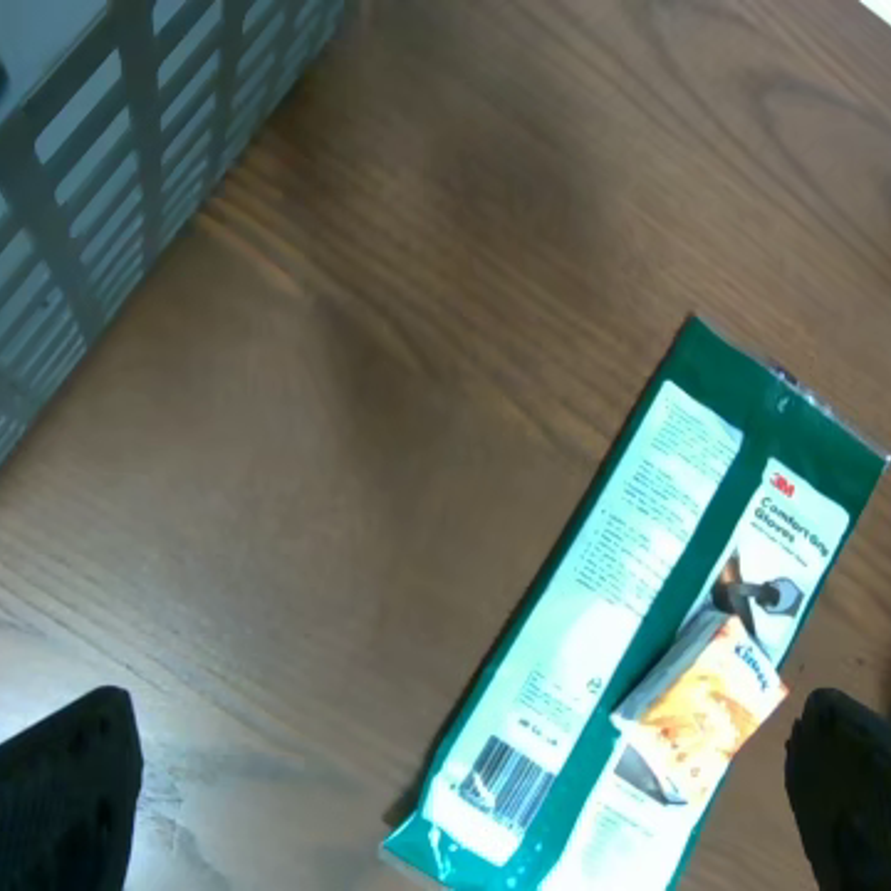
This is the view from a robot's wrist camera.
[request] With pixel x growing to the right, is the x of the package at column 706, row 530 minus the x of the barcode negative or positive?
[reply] Positive
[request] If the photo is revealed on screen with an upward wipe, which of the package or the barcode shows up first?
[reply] The barcode
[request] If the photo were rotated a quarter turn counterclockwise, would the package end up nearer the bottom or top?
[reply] Top
